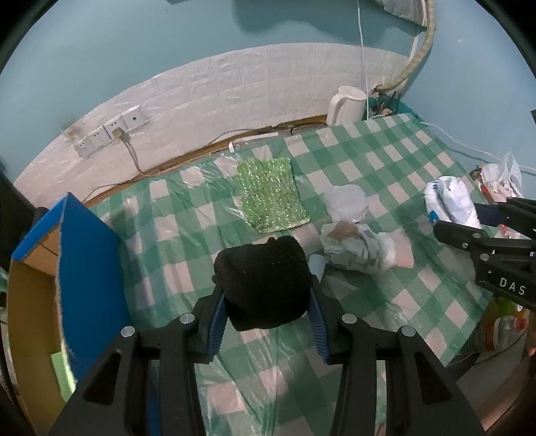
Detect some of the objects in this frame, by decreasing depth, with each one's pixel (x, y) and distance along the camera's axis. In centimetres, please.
white plastic pitcher: [348, 106]; 64.5 cm
white wall socket: [133, 118]; 56.3 cm
white wall socket: [118, 122]; 54.1 cm
green glittery cloth: [271, 202]; 25.4 cm
crumpled plastic bag: [347, 245]; 19.7 cm

